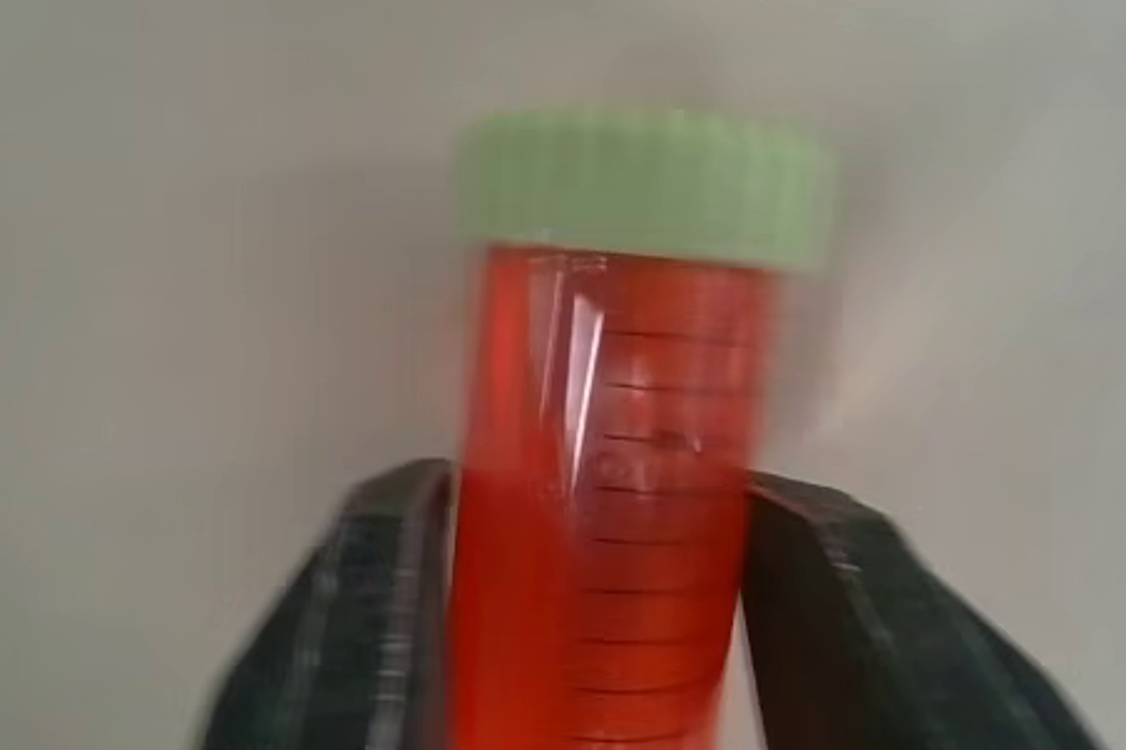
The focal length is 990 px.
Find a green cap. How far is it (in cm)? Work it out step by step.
Pixel: (637, 182)
Opposite edges: (639, 250), (652, 109)
Size in the image = sqrt((652 - 639)^2 + (250 - 109)^2) = 142 px
True size ≈ 1.2 cm
Depth = focal length * true size / size in the image = 990 * 1.2 / 142 = 8.4 cm
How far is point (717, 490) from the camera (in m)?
0.09
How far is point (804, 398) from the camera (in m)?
0.11
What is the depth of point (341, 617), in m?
0.07
